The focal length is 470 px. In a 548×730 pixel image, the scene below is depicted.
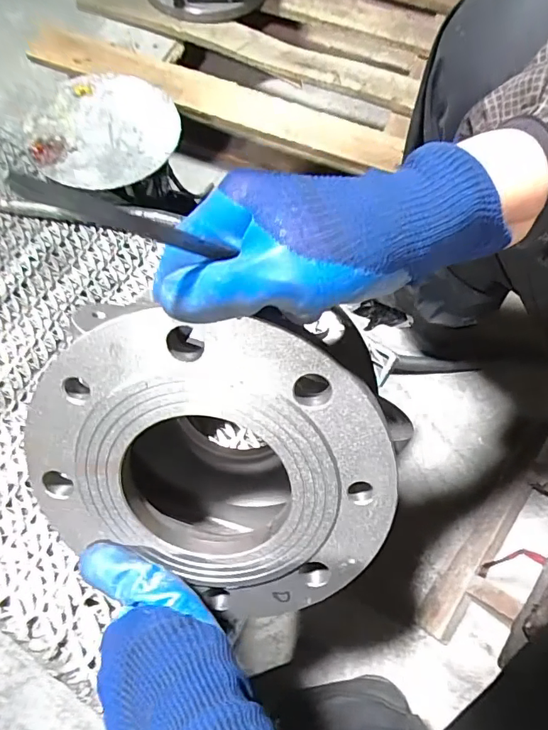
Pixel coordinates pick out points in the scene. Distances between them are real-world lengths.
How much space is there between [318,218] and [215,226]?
0.152 ft

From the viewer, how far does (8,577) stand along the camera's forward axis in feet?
1.275

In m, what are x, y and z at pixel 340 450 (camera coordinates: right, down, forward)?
(0.036, 0.046, 0.252)

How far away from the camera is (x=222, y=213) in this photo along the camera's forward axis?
0.197 meters

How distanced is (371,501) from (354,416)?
5.6 cm

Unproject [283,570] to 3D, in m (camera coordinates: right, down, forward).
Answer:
(0.006, 0.128, 0.289)

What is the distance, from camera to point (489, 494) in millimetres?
621

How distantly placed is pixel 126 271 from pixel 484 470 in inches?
20.72

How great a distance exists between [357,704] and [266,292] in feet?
1.565

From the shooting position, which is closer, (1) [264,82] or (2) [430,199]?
(2) [430,199]

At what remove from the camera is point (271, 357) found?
0.231 meters

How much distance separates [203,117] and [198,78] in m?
0.051

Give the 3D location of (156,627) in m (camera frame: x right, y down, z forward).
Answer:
(-0.062, 0.140, 0.248)

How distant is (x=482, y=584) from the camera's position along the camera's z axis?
54.9cm

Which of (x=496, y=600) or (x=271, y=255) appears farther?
(x=496, y=600)

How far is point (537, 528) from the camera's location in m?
0.620

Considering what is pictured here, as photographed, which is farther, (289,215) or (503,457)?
(503,457)

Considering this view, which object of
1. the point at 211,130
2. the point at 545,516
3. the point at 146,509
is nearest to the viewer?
the point at 146,509

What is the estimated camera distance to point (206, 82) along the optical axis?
67.5 cm

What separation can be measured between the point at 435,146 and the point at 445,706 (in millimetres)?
606

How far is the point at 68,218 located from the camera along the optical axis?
51.6cm

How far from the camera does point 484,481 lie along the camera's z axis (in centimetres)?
63.0

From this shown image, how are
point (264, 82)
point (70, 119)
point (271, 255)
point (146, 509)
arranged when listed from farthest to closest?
1. point (264, 82)
2. point (70, 119)
3. point (146, 509)
4. point (271, 255)
